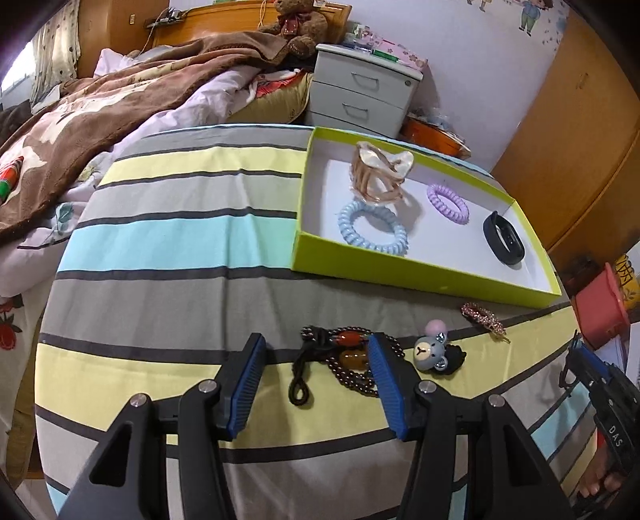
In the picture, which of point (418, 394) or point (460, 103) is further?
point (460, 103)

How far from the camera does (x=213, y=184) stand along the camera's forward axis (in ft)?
0.597

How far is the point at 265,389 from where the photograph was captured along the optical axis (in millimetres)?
111

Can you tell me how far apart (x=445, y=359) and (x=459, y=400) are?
0.054 meters

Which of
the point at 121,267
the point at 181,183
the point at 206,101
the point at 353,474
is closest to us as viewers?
the point at 353,474

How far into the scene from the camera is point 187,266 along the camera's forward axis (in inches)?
5.46

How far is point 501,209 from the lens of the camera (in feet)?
0.842

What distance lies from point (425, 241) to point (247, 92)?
0.727 metres

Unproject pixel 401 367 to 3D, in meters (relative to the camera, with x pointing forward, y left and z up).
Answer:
(0.088, -0.033, -0.036)

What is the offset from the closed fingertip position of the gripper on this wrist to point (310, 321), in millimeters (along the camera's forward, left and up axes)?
(6, 3, 9)

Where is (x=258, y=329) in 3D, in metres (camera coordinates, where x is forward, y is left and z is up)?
(0.127, 0.031, -0.029)

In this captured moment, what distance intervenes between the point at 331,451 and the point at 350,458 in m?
0.011

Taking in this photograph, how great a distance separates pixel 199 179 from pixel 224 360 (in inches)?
6.05

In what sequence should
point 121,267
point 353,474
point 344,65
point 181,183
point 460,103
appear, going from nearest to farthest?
point 353,474
point 121,267
point 181,183
point 344,65
point 460,103

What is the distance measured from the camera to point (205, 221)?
15.9cm

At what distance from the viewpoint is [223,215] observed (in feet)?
0.542

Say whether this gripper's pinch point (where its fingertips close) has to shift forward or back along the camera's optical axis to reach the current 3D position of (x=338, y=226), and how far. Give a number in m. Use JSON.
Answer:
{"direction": "forward", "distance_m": 0.046}

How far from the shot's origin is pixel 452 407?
6.4 centimetres

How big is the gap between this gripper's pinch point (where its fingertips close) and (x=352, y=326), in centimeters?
2.4

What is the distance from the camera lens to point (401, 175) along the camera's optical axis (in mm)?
159

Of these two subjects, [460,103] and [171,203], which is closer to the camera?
[171,203]

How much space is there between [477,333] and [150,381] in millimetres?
216

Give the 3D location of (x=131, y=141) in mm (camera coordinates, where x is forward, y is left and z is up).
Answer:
(294, 329, 238)

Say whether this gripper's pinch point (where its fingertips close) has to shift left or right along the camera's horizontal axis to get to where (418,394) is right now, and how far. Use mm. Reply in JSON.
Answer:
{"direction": "right", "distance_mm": 36}

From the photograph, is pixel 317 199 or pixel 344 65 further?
pixel 344 65

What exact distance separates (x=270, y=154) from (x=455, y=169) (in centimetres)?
20.2

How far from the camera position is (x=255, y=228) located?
0.535 ft
